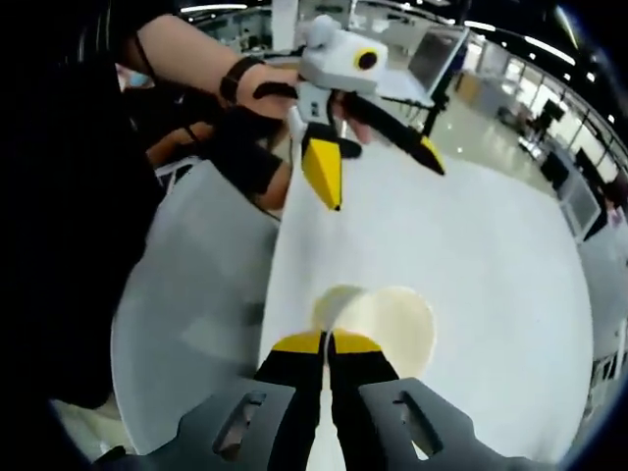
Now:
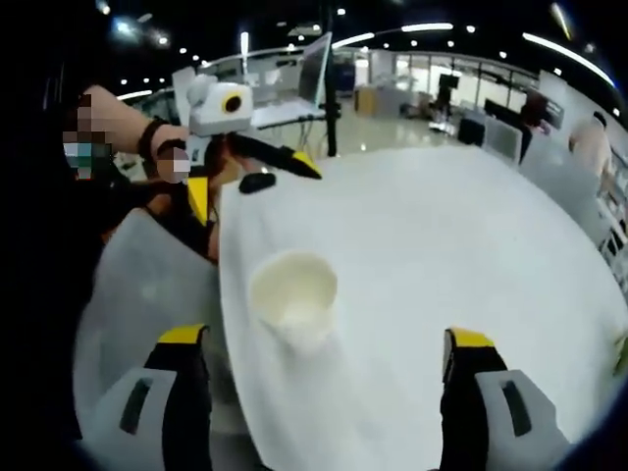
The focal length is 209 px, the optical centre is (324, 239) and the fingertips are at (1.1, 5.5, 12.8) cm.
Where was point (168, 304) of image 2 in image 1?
[219, 263]
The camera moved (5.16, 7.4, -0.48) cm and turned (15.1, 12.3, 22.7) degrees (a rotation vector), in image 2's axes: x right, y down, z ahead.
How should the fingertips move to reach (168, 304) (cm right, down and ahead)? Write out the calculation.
Same point in image 1: (219, 263)
Lens distortion: too large to triangulate
Depth by eye ≈ 20.8 cm
Right of the camera ≈ -20.7 cm
Down from the camera ≈ 8.6 cm
From the fingertips = (right, down, depth) − fingertips = (-20.7, 8.6, 20.8) − (1.1, 5.5, 12.8) = (-21.8, 3.1, 8.0) cm
Would the fingertips close on that exact spot? no
